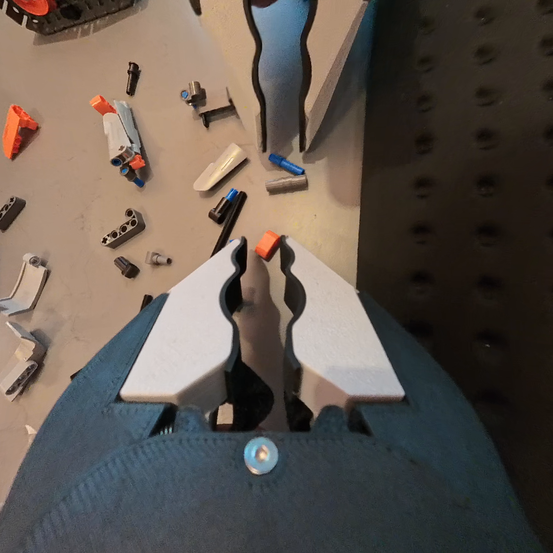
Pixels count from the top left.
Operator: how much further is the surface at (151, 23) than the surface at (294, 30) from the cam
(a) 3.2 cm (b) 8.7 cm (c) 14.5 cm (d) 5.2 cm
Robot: a
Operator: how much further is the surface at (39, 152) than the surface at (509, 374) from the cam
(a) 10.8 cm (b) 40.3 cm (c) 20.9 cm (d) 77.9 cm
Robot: a
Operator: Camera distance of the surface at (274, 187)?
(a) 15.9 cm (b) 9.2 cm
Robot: a
